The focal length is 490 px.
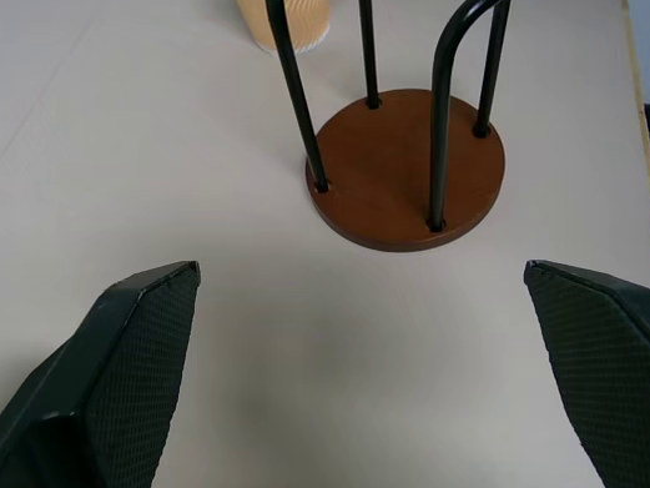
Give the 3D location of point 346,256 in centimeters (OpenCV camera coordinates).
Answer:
(1.1, 0.6, 25.8)

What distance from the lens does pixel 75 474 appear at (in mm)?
59

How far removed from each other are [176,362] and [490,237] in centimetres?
19.5

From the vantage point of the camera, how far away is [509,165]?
268mm

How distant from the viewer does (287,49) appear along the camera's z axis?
0.187m

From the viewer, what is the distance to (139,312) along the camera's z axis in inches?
2.82

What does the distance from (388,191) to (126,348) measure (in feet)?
0.679

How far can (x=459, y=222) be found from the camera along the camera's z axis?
0.800 feet

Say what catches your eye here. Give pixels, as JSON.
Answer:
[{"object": "holder", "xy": [407, 165]}]

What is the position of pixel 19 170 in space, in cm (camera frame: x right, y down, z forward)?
(-21.2, -5.1, 33.2)

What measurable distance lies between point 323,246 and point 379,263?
3.2cm

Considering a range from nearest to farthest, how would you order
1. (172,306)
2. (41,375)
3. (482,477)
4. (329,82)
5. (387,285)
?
(41,375) < (172,306) < (482,477) < (387,285) < (329,82)

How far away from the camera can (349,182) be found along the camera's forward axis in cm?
26.8

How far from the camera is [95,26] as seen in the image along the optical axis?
0.392 metres

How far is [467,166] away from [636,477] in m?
0.206

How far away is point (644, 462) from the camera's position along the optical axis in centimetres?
6.8

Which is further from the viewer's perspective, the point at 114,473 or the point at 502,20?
the point at 502,20

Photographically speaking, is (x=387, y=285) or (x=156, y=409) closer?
(x=156, y=409)
